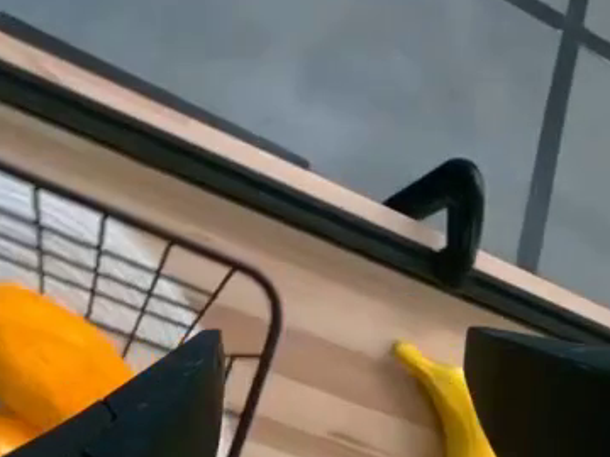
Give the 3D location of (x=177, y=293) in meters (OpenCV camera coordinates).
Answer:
(-0.082, 0.042, 0.349)

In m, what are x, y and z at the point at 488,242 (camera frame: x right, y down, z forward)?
(0.506, 0.041, 1.522)

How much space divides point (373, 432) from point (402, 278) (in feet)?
0.37

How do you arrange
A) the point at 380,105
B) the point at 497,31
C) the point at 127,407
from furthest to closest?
the point at 497,31
the point at 380,105
the point at 127,407

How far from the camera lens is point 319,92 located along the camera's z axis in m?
1.47

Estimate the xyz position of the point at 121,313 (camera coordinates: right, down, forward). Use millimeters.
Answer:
(-114, 53, 333)

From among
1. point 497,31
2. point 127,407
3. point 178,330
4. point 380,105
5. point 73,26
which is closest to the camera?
point 127,407

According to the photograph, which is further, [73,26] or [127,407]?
[73,26]

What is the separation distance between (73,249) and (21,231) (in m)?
0.03

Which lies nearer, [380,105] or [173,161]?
[173,161]

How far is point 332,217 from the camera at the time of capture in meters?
0.39

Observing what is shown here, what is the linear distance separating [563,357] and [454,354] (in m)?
0.34

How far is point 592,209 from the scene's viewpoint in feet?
5.54

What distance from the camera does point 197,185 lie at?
14.69 inches

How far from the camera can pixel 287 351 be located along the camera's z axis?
0.36m

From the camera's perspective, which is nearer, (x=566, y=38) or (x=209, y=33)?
(x=209, y=33)

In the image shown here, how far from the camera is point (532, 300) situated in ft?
1.38

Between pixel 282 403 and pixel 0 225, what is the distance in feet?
0.68

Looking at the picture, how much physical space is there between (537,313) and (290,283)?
0.20m

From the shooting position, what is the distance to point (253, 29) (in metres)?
1.45

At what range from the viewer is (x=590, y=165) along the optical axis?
5.690ft

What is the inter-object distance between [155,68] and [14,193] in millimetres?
1075

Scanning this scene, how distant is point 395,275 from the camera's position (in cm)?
40.4
